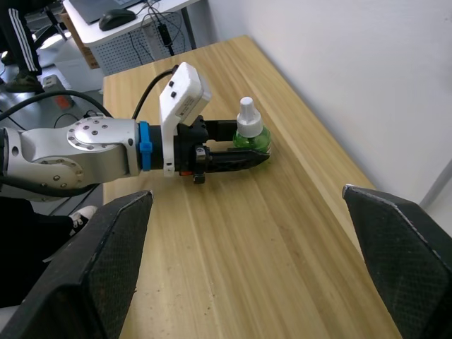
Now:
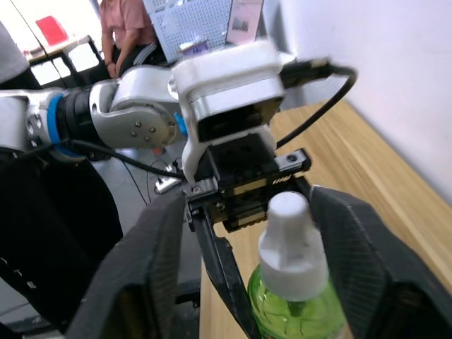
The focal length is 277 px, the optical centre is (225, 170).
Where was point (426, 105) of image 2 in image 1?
[315, 41]
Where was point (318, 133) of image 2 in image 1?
[223, 74]
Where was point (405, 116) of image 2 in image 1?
[300, 54]
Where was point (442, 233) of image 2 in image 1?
[326, 162]
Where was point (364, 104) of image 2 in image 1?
[267, 42]
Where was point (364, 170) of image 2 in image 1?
[265, 110]
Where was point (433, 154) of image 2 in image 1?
[323, 90]
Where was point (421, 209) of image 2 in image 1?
[311, 143]
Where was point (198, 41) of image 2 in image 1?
out of view
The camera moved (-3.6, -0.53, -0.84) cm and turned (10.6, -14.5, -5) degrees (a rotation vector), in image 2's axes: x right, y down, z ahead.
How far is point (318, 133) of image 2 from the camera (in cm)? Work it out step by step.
Same point in image 1: (223, 74)
Lens distortion: small
Without the rotation = (223, 74) rotated by (-10.6, 14.5, 5) degrees = (299, 130)
Parallax in x = 299 - 318 = -19 px
Pixels from centre = 299 - 225 = 74 px
Depth = (focal length · move right - pixels from centre · move ahead) / parallax = (277 · (-3.6) - 74 · (-0.84)) / (-19) = (-997.2 - (-62.16)) / (-19) = -935.04 / (-19) = 49.2 cm
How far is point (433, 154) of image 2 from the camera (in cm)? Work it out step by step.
Same point in image 1: (323, 90)
Lens distortion: too large to triangulate
Depth by eye ≈ 32.6 cm
